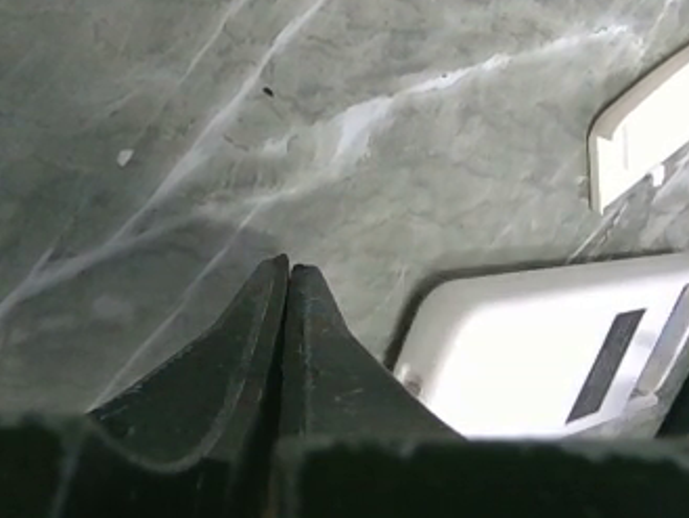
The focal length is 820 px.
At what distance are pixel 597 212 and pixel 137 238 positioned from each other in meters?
0.139

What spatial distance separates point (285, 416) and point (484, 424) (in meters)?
0.135

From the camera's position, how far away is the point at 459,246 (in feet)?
0.647

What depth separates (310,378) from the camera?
0.302 ft

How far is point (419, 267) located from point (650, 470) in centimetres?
15.8

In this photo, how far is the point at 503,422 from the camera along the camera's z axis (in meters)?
0.216

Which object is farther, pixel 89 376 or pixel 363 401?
pixel 89 376

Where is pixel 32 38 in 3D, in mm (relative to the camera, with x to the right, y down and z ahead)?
(-44, -31, 111)

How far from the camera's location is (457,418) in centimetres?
19.9

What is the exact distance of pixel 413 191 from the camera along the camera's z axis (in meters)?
0.177

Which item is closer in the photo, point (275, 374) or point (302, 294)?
point (275, 374)

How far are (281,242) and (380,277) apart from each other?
0.033 metres

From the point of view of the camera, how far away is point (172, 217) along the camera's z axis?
0.141 meters

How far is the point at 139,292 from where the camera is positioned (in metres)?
0.145

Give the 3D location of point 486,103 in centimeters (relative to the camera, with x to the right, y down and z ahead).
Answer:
(3.1, -3.4, 17.7)

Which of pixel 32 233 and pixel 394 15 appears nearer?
pixel 32 233

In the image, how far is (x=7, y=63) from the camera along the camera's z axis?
0.110m

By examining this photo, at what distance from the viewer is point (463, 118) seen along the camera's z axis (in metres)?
0.175

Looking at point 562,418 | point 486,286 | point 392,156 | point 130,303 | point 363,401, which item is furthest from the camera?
point 562,418

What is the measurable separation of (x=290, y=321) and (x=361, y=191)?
6.0cm

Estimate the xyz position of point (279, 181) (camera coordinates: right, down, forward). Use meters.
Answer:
(-0.012, -0.015, 0.152)

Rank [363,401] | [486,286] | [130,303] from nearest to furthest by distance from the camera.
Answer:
[363,401]
[130,303]
[486,286]
